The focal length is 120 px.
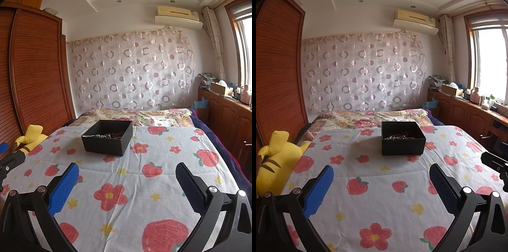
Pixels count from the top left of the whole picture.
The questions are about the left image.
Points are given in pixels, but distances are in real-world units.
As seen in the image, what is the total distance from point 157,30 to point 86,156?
227.8cm

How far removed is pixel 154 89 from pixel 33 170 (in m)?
2.110

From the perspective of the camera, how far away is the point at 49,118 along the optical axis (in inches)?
40.50

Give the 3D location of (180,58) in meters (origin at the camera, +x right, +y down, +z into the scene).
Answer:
(0.966, -1.215, 1.710)

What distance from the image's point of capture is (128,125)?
417 millimetres

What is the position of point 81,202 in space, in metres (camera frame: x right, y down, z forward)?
(-0.091, 0.154, 0.195)

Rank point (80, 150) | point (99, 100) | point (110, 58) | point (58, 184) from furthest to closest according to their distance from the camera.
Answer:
point (99, 100) → point (110, 58) → point (80, 150) → point (58, 184)

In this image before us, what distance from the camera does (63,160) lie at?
12.86 inches

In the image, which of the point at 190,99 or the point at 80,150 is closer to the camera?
the point at 80,150

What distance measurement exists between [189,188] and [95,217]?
0.596 feet

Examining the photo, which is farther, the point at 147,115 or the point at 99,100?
the point at 99,100

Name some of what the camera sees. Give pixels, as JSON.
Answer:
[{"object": "jewelry", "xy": [109, 135]}]

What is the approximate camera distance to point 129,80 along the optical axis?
204.2 centimetres

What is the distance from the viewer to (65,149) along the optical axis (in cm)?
38.0

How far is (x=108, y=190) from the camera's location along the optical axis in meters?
0.225

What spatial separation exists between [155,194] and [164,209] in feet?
0.135

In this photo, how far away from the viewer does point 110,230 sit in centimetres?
14.1

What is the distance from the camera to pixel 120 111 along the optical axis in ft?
5.110
